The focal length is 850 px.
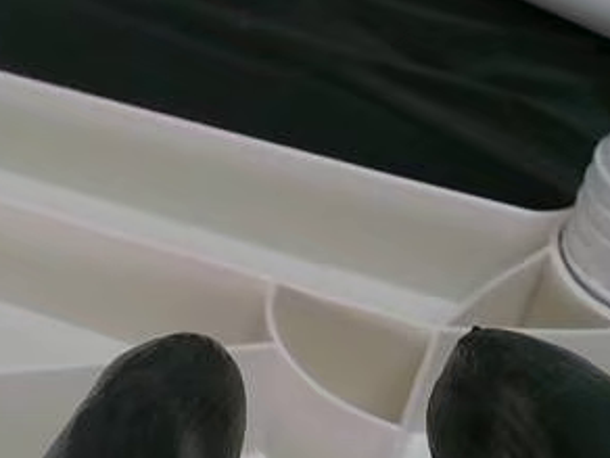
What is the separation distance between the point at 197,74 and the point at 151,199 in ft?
0.498

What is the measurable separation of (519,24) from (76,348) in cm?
33.3

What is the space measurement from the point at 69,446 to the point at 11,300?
153 millimetres

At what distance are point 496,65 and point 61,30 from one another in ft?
0.674

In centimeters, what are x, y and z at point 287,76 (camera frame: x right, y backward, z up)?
(-0.8, -38.8, 6.7)

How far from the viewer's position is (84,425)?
0.072 metres

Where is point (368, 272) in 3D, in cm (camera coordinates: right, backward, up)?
(1.7, -23.1, -1.2)

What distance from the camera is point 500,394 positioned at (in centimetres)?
8.3

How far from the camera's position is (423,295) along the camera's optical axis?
0.749ft

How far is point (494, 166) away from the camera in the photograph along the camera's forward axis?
336 mm

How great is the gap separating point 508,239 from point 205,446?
151 mm

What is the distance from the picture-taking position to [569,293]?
19.9cm

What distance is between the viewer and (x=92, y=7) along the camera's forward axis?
0.429 m

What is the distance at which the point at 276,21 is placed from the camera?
0.434m

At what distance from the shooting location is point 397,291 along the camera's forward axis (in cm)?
22.9

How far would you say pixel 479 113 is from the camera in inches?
14.79

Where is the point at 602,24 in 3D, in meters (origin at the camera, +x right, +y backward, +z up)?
(0.138, -0.415, 0.094)
